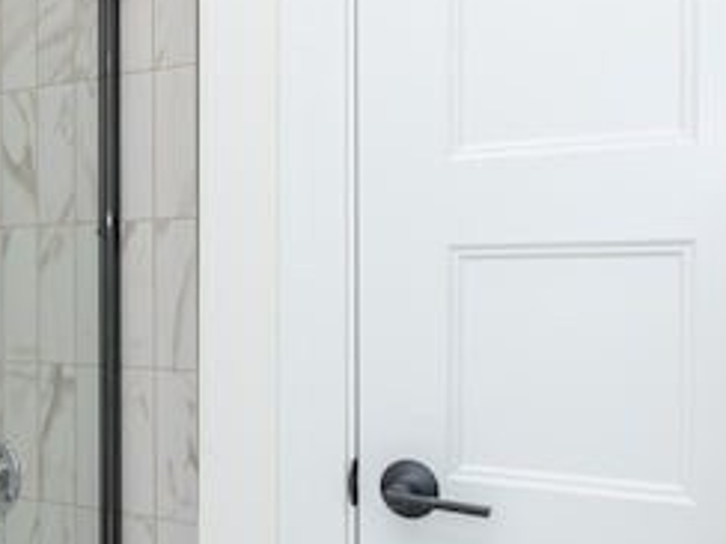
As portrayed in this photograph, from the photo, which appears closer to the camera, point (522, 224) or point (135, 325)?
point (522, 224)

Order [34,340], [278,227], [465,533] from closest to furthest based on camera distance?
1. [278,227]
2. [465,533]
3. [34,340]

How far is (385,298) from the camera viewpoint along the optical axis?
3.99ft

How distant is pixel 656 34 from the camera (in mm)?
1139

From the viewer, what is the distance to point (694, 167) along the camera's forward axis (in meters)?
1.12

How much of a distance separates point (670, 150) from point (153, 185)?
0.86m

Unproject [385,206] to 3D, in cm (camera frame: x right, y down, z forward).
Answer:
(2, -8, 122)

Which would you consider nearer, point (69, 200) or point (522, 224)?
point (522, 224)

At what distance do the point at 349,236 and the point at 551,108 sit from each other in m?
0.28

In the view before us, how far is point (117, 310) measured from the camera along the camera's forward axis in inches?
63.7

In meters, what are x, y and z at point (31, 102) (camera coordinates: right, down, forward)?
(-0.59, -0.30, 1.54)

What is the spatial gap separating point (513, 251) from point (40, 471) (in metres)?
0.92

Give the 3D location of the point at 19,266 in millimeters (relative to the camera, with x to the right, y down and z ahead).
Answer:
(-607, -11, 1534)

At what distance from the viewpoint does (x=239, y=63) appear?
3.32ft

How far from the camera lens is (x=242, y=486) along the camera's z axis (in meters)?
1.01

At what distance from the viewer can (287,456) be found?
105cm

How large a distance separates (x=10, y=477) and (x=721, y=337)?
1.13 metres

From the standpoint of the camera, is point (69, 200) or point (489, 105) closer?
point (489, 105)

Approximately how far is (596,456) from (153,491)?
81 cm

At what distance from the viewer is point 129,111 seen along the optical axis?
1.63 metres

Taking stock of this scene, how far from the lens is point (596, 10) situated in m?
1.16

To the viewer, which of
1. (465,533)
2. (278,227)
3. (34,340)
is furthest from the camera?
(34,340)

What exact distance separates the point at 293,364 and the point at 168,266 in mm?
602
